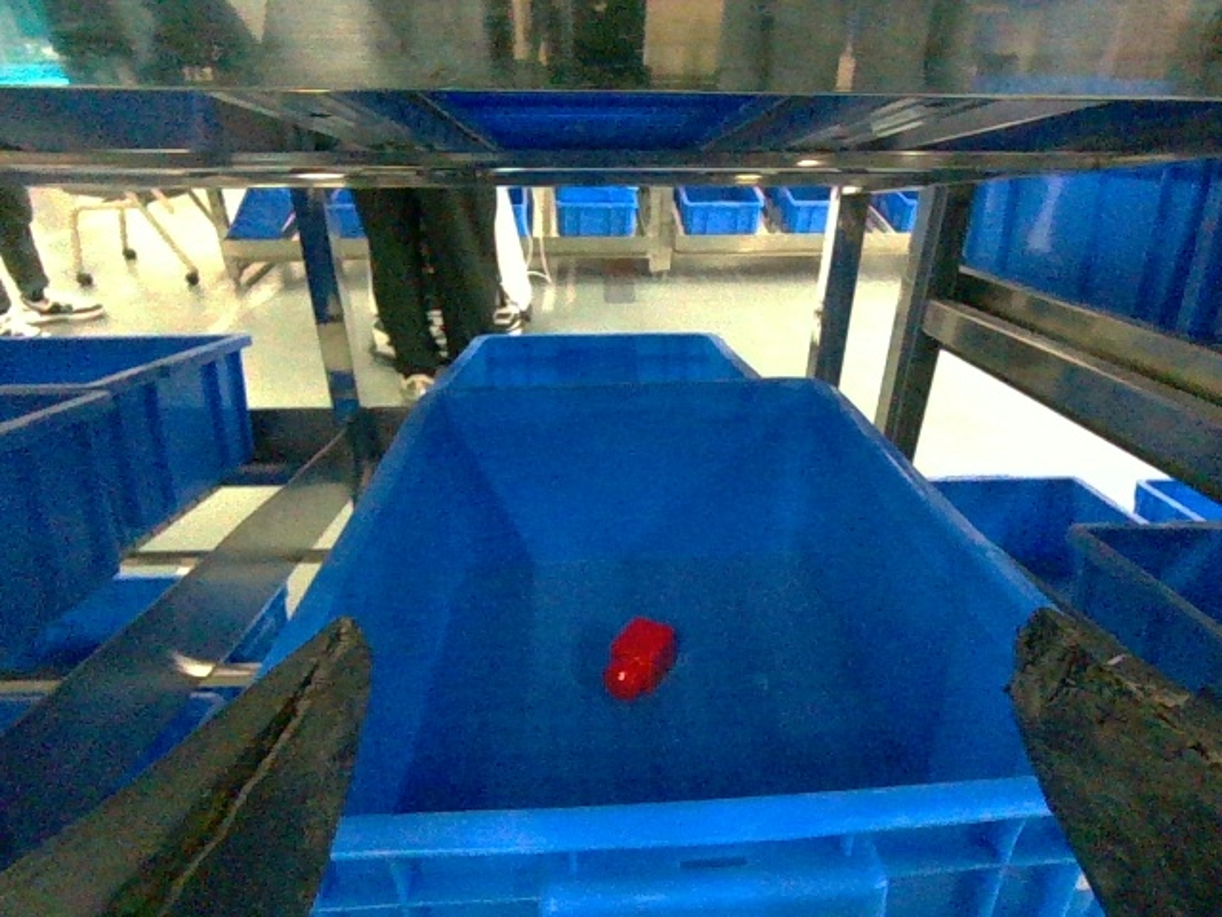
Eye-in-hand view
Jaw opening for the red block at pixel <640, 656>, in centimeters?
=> It's about 5 cm across.
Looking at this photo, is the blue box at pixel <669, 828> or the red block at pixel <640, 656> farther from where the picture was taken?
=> The red block is more distant.
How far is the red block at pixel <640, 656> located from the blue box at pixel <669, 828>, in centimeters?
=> Estimated: 30 cm.
